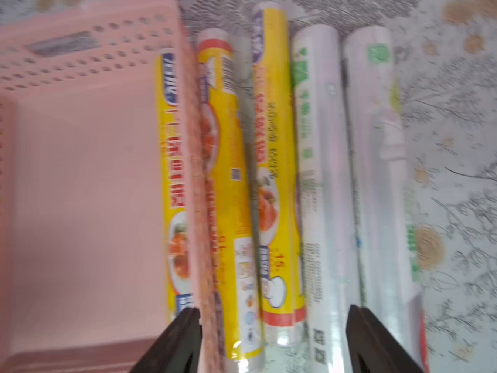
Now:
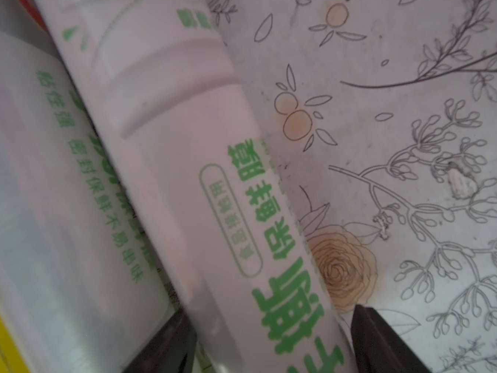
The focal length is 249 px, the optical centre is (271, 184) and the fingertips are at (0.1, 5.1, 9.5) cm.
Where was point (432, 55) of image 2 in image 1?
[481, 169]
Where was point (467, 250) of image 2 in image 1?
[486, 255]
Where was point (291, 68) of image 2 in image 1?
[425, 154]
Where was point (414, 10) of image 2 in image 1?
[476, 152]
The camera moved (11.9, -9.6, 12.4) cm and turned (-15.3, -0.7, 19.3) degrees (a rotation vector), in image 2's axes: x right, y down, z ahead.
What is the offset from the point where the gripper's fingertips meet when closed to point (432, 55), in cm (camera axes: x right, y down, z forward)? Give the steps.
Same point in image 1: (481, 169)
Lens distortion: small
Without the rotation = (481, 169) rotated by (15.3, 0.7, -19.3) degrees = (476, 21)
Parallax in x = 476 − 432 = 44 px
Pixels from centre = 476 − 271 = 205 px
Depth = (focal length × move right − pixels from centre × move ahead) / parallax = (249 × 11.9 − 205 × 12.4) / 44 = (2963.1 − 2542) / 44 = 421.1 / 44 = 9.6 cm
Right of the camera ≈ 6.2 cm
Down from the camera ≈ -4.6 cm
Offset = (right, down, depth) − fingertips = (6.2, -4.6, 9.6) − (0.1, 5.1, 9.5) = (6.1, -9.7, 0.1) cm
Between the fingers? no
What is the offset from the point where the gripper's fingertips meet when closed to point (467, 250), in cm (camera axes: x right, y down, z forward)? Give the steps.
Same point in image 1: (486, 255)
Lens distortion: small
Without the rotation = (486, 255) rotated by (15.3, 0.7, -19.3) degrees = (491, 113)
Parallax in y = 113 − 250 = -137 px
Pixels from centre = 113 − 184 = -71 px
Depth = (focal length × move down − pixels from centre × move ahead) / parallax = (249 × (-9.6) − (-71) × 12.4) / (-137) = (-2390.4 − (-880.4)) / (-137) = -1510 / (-137) = 11.0 cm
Right of the camera ≈ 8.7 cm
Down from the camera ≈ 2.7 cm
Offset = (right, down, depth) − fingertips = (8.7, 2.7, 11.0) − (0.1, 5.1, 9.5) = (8.6, -2.4, 1.5) cm
Between the fingers? no
